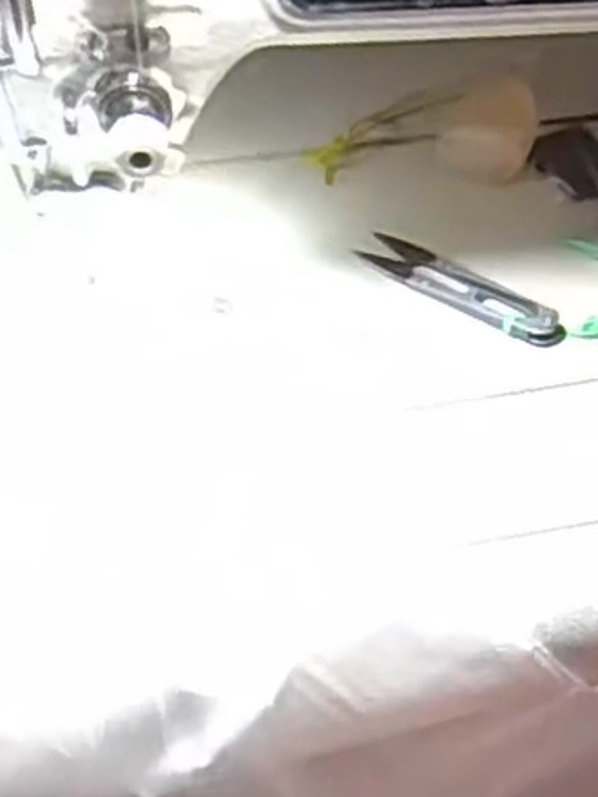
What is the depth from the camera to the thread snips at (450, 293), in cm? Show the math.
Edges: (359, 251), (556, 345)
True span across the line of sight ≈ 9.2 cm
Span in pixels = √((556 - 359)² + (345 - 251)²) = 218 px
Focal length ≈ 1160 px
Depth = focal length · true span / span in pixels = 1160 · 9.2 / 218 = 49.0 cm
